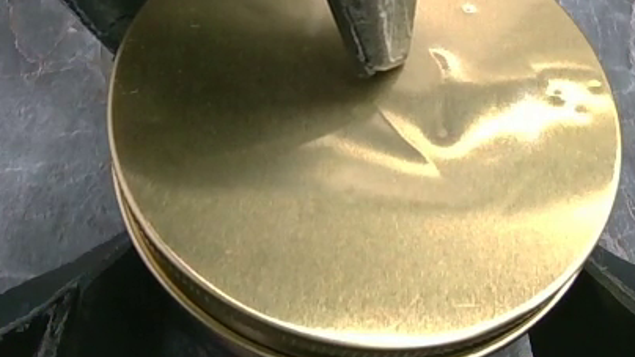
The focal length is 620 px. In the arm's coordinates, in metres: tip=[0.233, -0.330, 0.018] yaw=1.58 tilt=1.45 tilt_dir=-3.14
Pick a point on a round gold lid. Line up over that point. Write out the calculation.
Round gold lid: at (407, 208)
Spot straight below the gripper: (349, 224)
Gap right in the image ≈ 0.005 m
Gap up in the image ≈ -0.025 m (as if seen from straight overhead; perspective puts the point's pixel above the landing spot)
Image right, in the arm's axes = (cos(yaw), sin(yaw)) = (cos(1.58), sin(1.58)) = (-0.009, 1.000)
Image up, in the arm's axes = (-sin(yaw), cos(yaw)) = (-1.000, -0.009)
Move = gap right × image right + gap up × image up = 0.005 × (-0.009, 1.000) + (-0.025) × (-1.000, -0.009) = (0.025, 0.005) m
New position = tip + move = (0.233, -0.330) + (0.025, 0.005) = (0.258, -0.325) m
Distance to move = √(0.025² + 0.005²) = 0.025 m
Lined up to begin with (within 0.02 m)? 0.025 ≥ 0.02, so no
